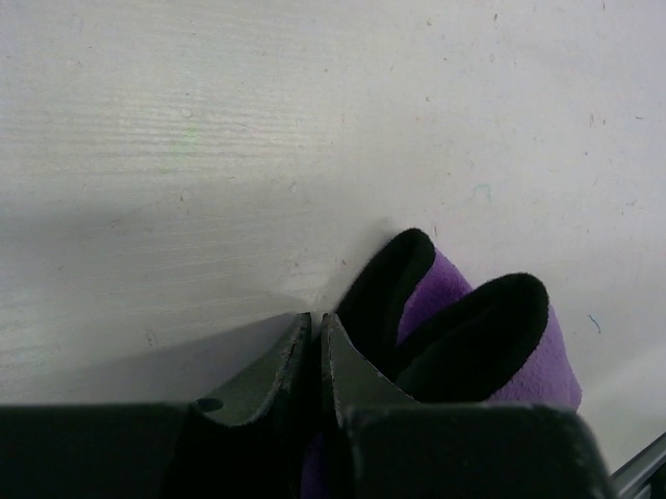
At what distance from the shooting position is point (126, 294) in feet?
0.391

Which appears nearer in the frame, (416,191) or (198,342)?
(198,342)

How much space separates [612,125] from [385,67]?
0.185 metres

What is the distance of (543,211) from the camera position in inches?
8.96

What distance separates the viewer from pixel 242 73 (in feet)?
0.426

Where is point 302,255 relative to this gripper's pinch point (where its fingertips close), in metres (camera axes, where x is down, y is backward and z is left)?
(-0.024, -0.001, 0.006)

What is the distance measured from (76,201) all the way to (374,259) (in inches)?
4.09

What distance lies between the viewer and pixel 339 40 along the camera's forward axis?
147 mm

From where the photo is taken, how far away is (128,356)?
0.122 m

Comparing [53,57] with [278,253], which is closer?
[53,57]

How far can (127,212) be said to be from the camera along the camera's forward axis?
117 mm

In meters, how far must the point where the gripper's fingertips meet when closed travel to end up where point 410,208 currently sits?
0.064

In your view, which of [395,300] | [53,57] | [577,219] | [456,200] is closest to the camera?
[53,57]

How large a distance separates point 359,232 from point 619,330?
24.8cm

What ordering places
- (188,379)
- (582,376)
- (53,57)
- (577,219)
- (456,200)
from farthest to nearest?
(582,376) → (577,219) → (456,200) → (188,379) → (53,57)

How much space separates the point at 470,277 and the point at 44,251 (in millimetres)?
172

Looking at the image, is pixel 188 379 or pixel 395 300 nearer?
pixel 188 379

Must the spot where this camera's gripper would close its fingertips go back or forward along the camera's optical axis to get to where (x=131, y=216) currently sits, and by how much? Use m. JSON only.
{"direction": "back", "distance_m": 0.030}

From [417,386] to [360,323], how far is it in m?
0.032

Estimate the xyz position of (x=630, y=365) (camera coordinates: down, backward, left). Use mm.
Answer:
(88, -313, -226)

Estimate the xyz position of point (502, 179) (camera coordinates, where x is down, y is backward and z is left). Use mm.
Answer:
(-37, -204, -82)

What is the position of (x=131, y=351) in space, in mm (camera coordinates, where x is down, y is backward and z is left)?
(30, -122, 63)

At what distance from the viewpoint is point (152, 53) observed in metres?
0.115

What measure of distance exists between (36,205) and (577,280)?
277 millimetres

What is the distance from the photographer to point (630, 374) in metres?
0.315

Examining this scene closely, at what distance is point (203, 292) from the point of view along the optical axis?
0.431 ft

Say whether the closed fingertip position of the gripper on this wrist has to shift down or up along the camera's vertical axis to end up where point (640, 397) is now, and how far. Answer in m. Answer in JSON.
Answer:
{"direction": "down", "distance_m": 0.095}
